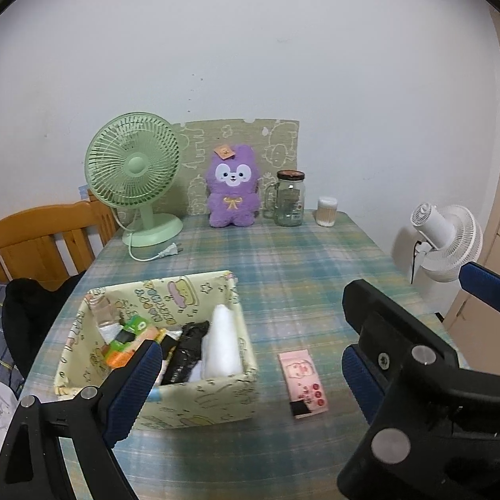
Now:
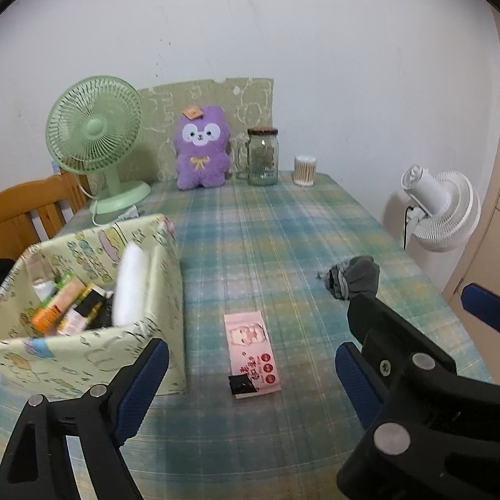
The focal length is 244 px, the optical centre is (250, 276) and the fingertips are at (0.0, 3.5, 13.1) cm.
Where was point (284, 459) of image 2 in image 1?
[333, 460]
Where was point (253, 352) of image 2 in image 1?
[306, 383]
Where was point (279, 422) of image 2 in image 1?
[328, 434]
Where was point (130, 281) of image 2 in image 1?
[228, 337]
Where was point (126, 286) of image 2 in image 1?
[226, 342]
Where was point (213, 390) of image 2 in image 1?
[277, 414]
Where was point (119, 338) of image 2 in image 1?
[231, 384]
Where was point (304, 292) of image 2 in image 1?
[338, 333]
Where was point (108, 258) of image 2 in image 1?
[175, 305]
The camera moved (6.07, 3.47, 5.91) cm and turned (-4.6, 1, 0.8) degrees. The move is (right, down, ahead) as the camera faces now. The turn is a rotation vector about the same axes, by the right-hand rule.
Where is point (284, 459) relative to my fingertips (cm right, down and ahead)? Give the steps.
In image 1: (333, 460)
Lens distortion: too large to triangulate
Estimated depth ≈ 14.8 cm
Right of the camera ≈ 2.7 cm
Down from the camera ≈ 14.2 cm
From the fingertips = (right, down, depth) − fingertips = (2.7, 14.2, 14.8) − (0.0, 3.5, 13.1) = (2.7, 10.7, 1.7) cm
Between the fingers? no
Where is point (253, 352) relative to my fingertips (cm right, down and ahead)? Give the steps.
In image 1: (306, 383)
Lens distortion: too large to triangulate
Estimated depth ≈ 21.7 cm
Right of the camera ≈ 0.3 cm
Down from the camera ≈ 7.1 cm
From the fingertips = (right, down, depth) − fingertips = (0.3, 7.1, 21.7) − (0.0, 3.5, 13.1) = (0.3, 3.6, 8.6) cm
Between the fingers? no
